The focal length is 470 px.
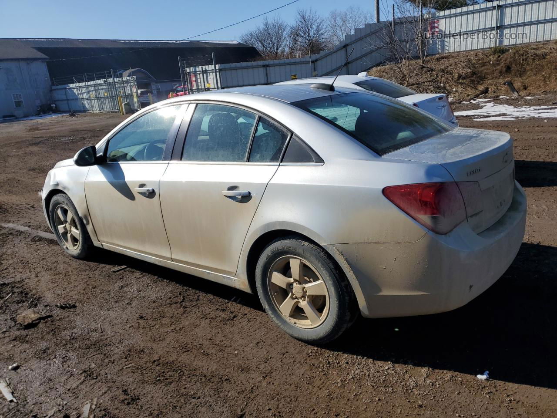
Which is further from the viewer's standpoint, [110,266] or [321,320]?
[110,266]

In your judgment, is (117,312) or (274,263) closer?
(274,263)

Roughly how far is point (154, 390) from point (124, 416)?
25 centimetres

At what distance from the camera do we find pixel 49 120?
3612 centimetres

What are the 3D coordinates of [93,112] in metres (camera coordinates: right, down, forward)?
(-15.58, -8.09, 39.94)

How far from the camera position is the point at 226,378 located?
2.93 metres

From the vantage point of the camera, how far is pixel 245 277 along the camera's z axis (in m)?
3.39

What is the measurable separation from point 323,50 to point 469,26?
2312 centimetres

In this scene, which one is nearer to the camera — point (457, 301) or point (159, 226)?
point (457, 301)

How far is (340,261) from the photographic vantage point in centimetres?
280

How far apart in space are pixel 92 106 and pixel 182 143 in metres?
41.6

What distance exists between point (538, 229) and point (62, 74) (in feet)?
180

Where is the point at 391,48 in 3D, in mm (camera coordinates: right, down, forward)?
(5297, -7493, 22125)

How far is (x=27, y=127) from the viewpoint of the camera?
30062 millimetres

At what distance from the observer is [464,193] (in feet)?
8.74

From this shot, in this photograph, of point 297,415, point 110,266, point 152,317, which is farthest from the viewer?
point 110,266

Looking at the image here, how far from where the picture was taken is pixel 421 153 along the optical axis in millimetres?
2889

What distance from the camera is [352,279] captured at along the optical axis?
2803 millimetres

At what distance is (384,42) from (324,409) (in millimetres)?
24743

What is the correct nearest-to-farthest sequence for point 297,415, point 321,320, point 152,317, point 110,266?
point 297,415 < point 321,320 < point 152,317 < point 110,266

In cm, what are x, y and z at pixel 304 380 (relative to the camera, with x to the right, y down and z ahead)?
(16, 103, 285)

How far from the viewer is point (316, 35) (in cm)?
4938

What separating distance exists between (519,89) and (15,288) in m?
18.4
